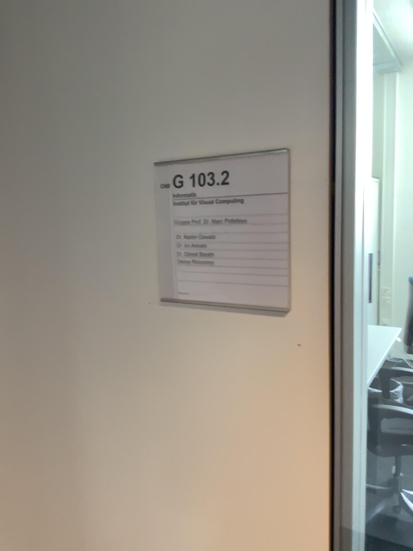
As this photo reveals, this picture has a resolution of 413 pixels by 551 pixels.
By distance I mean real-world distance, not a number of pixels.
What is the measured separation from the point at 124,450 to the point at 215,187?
1.61ft

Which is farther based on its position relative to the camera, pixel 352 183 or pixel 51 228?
pixel 51 228

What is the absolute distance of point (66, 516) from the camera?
0.92 m

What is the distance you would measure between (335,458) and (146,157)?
512 millimetres

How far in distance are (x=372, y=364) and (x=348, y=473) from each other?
1.54m

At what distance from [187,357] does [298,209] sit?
0.29m

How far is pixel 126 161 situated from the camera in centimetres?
73

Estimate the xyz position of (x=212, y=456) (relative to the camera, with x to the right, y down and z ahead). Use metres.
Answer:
(0.01, 0.29, 0.71)

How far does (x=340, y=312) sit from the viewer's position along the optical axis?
1.94 ft

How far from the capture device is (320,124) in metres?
0.57

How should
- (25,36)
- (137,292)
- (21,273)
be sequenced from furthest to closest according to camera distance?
(21,273) > (25,36) > (137,292)

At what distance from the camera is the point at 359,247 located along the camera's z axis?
1.94 feet

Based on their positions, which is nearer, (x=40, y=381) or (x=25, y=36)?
(x=25, y=36)

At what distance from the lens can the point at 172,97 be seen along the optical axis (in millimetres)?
667

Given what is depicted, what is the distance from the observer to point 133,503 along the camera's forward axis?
2.67 ft

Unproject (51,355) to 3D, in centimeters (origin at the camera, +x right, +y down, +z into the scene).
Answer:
(-30, 17, 88)

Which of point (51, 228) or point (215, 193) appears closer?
point (215, 193)

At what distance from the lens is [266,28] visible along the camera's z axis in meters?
0.58

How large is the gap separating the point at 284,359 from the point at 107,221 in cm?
36

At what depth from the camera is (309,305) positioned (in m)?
0.61

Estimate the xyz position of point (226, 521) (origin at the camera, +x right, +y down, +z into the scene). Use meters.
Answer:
(0.03, 0.39, 0.72)

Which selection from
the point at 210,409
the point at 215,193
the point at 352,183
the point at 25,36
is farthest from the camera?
the point at 25,36

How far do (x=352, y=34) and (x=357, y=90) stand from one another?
73 mm
